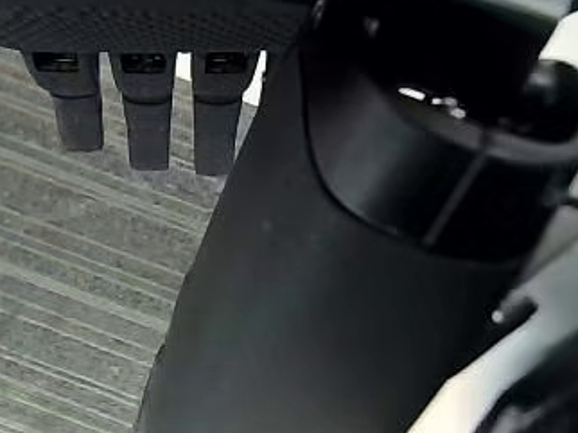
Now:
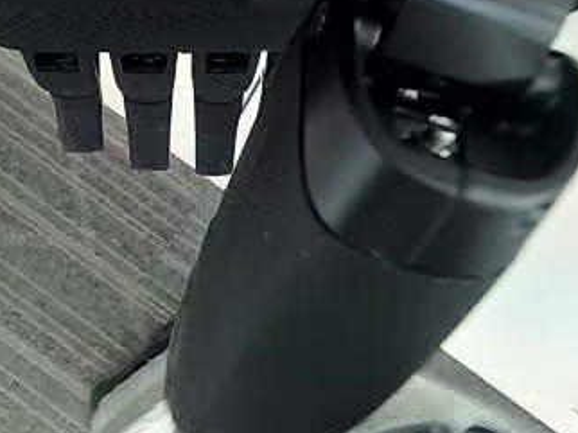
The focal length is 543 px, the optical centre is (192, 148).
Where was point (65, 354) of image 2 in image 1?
[154, 303]
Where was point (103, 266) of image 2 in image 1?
[164, 214]
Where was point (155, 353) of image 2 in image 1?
hidden
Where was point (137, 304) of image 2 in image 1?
hidden
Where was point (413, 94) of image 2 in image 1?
on the gripper
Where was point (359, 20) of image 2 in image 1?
on the gripper
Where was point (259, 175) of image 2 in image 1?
on the gripper
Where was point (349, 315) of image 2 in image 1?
on the gripper
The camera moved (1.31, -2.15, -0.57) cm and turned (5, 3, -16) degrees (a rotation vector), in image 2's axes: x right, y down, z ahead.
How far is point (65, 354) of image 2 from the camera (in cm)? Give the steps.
Match in image 1: (154, 303)
Lens distortion: small
Corrected for the turn = (154, 303) rotated by (-5, -3, 16) degrees = (75, 335)
Disparity in y = 335 - 354 = -19 px
Pixels from centre = 335 - 148 = 187 px
Depth = (focal length * move down - pixels from centre * move ahead) / disparity = (543 * (-2.15) - 187 * (-0.57)) / (-19) = (-1167.45 - (-106.59)) / (-19) = -1060.86 / (-19) = 55.8 cm
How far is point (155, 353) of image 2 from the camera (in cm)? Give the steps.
Match in image 1: hidden, so can't triangulate
Depth ≈ 57.8 cm
